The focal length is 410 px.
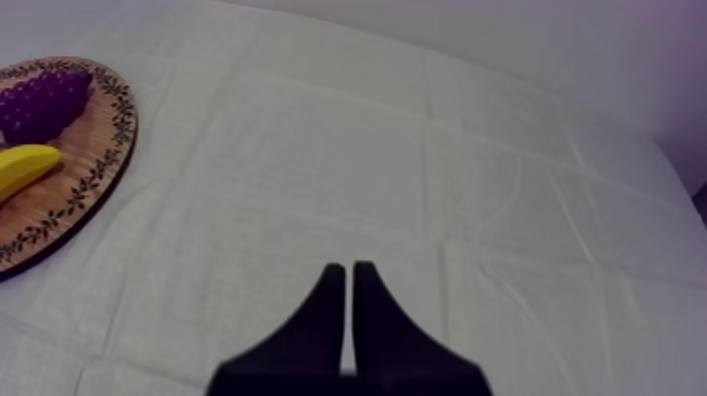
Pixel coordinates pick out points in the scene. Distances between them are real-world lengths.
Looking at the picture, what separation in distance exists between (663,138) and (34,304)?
0.99 m

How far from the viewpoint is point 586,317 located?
337mm

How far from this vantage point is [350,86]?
0.49 meters

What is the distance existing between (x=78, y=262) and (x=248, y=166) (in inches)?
6.90

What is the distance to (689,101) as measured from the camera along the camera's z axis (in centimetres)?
62.0

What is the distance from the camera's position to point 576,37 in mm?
570

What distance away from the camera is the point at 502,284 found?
34.4 cm

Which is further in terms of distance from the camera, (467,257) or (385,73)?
(385,73)

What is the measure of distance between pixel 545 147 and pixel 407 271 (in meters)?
0.31

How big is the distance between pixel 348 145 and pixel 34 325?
33.1cm

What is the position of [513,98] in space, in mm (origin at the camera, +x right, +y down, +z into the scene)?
(227, -155, 584)

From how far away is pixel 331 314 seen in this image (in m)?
0.08

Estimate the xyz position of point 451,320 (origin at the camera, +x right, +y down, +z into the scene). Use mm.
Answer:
(68, 95, 308)

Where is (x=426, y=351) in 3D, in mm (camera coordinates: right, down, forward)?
(11, 26, 67)

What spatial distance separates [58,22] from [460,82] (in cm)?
62.8

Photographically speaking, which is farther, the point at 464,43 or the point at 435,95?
the point at 464,43

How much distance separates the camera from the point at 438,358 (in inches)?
2.52

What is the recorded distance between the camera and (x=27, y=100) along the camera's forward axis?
29.1 cm

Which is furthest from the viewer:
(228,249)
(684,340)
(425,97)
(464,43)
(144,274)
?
(464,43)

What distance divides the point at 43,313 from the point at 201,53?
36.7 centimetres

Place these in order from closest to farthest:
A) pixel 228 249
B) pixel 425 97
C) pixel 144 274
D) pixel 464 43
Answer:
pixel 144 274 → pixel 228 249 → pixel 425 97 → pixel 464 43

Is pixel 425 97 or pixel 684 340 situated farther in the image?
pixel 425 97

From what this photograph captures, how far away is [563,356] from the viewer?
30.3 cm
